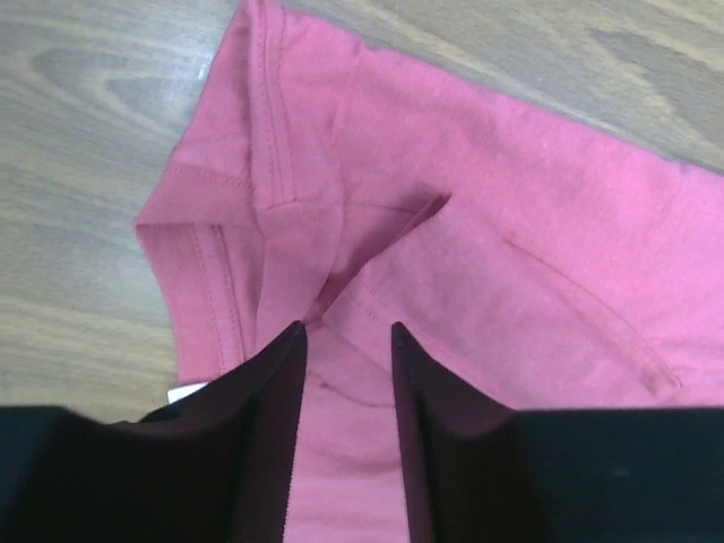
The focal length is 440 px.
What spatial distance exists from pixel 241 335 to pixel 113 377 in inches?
2.39

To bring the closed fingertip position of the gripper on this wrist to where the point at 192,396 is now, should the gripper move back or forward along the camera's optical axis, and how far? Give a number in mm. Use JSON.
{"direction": "back", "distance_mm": 63}

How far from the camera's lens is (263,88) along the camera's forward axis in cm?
15.0

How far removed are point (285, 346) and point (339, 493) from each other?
0.13 m

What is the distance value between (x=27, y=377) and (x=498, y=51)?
9.21 inches

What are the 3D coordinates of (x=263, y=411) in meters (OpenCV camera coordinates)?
(-0.020, 0.026, 0.086)

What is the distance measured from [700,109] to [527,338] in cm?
12.3

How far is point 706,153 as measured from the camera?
0.20m

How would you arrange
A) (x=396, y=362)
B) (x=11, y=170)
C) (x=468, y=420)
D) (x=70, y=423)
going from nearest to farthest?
(x=70, y=423)
(x=468, y=420)
(x=396, y=362)
(x=11, y=170)

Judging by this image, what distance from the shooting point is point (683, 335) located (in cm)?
21.9

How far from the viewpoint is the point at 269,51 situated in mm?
147

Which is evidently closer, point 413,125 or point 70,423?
point 70,423

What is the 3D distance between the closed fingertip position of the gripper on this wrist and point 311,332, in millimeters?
35

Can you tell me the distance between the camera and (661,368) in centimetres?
22.2

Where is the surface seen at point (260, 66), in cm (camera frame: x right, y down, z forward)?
(-3.5, -7.1, 14.8)

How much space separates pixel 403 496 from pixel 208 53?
216 mm

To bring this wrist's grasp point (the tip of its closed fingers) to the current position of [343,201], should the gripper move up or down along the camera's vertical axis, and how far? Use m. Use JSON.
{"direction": "up", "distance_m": 0.047}

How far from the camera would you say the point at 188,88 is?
15.9 cm

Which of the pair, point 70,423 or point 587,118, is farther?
point 587,118

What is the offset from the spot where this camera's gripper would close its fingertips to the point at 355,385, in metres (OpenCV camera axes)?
(0.002, 0.028, 0.043)

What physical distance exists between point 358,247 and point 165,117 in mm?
86

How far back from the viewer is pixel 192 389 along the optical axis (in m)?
0.19

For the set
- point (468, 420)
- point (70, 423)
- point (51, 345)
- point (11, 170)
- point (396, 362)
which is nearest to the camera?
point (70, 423)

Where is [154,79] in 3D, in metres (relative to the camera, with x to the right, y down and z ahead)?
(-0.075, -0.070, 0.156)

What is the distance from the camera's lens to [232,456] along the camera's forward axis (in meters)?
0.07

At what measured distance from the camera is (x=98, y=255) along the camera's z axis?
17.3 cm

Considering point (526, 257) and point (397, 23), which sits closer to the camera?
point (397, 23)
